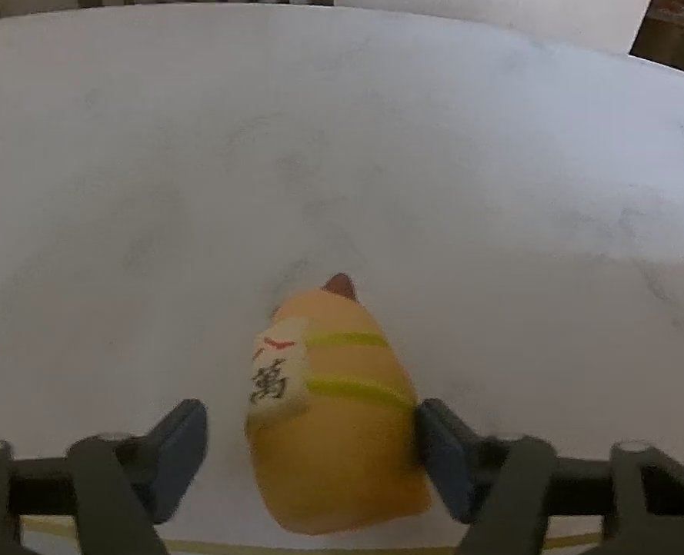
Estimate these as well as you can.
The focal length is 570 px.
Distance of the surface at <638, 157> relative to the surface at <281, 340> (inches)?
8.8 inches
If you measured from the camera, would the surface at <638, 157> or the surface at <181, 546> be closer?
the surface at <181, 546>
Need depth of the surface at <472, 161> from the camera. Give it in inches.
10.2 inches
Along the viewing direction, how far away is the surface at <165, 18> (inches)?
12.3 inches
